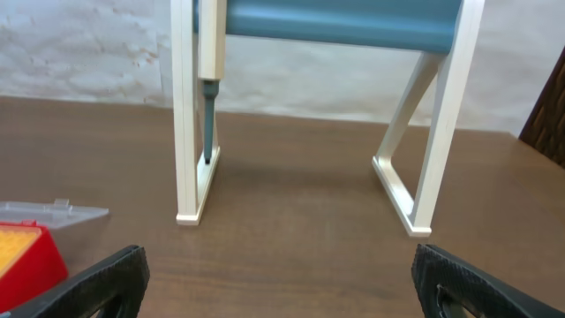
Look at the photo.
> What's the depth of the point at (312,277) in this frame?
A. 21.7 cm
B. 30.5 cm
B
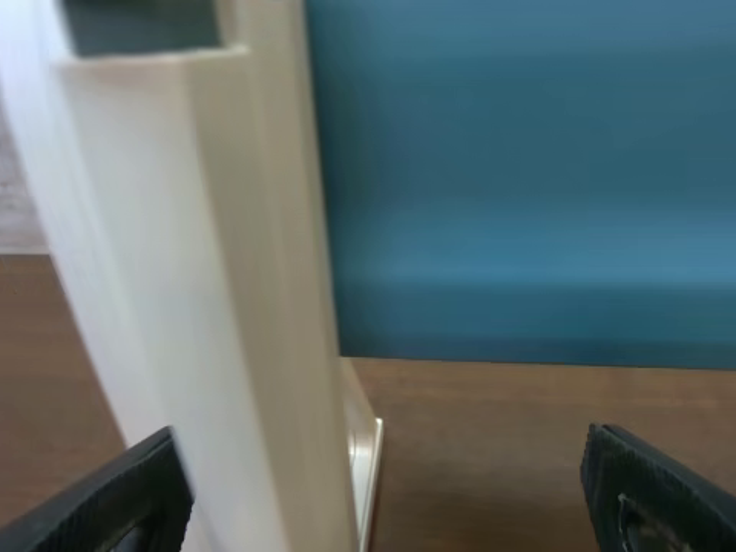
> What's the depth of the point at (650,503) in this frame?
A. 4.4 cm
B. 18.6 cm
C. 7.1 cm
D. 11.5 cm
C
